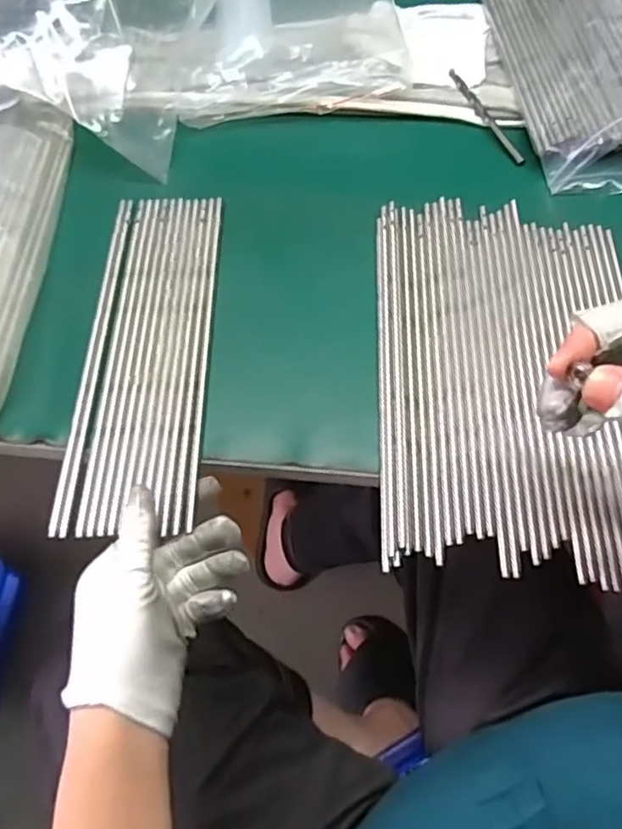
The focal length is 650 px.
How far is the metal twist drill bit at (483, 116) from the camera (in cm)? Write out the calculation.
Edge pixels: (449, 70), (523, 165)
True size ≈ 9.9 cm
Apparent size = √((523 − 449)² + (165 − 70)²) = 120 px
Distance from the camera = focal length × true size ÷ apparent size = 650 × 9.9 ÷ 120 = 53.6 cm
